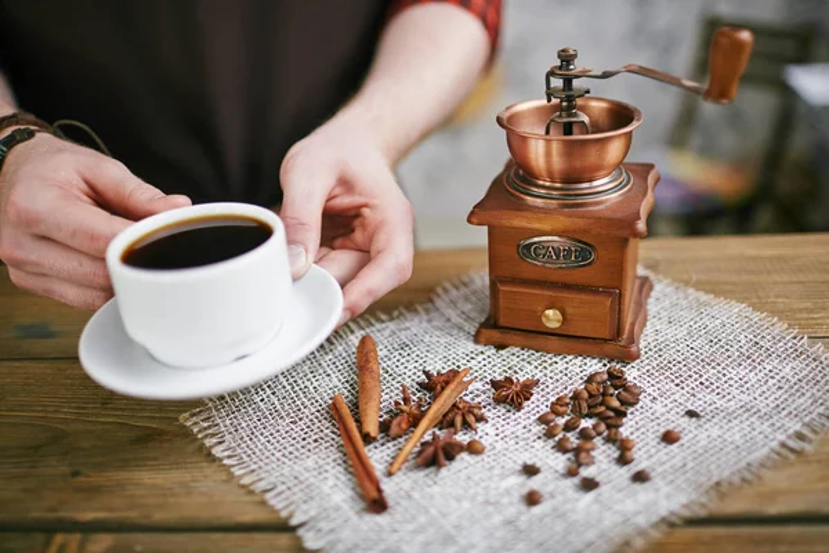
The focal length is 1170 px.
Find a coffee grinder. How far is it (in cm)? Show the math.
Pixel: (579, 212)
Endpoints: (527, 347), (637, 65)
Apparent size = √((637 − 527)² + (347 − 65)²) = 303 px
Actual size ≈ 18.7 cm
Distance = focal length × actual size ÷ apparent size = 1170 × 18.7 ÷ 303 = 72.2 cm
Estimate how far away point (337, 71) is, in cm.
96.4
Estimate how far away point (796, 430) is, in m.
0.647
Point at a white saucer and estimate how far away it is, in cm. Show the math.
Pixel: (221, 379)
Endpoints: (89, 373), (337, 321)
Apparent size = √((337 − 89)² + (373 − 321)²) = 253 px
Actual size ≈ 14.0 cm
Distance = focal length × actual size ÷ apparent size = 1170 × 14.0 ÷ 253 = 64.7 cm
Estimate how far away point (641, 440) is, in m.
0.652
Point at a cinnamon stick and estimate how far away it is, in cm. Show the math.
Pixel: (358, 456)
Endpoints: (335, 396), (379, 512)
Apparent size = √((379 − 335)² + (512 − 396)²) = 124 px
Actual size ≈ 6.8 cm
Distance = focal length × actual size ÷ apparent size = 1170 × 6.8 ÷ 124 = 64.2 cm
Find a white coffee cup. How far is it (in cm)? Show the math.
Pixel: (202, 292)
Endpoints: (116, 297), (292, 284)
Apparent size = √((292 − 116)² + (297 − 284)²) = 176 px
Actual size ≈ 9.3 cm
Distance = focal length × actual size ÷ apparent size = 1170 × 9.3 ÷ 176 = 61.8 cm
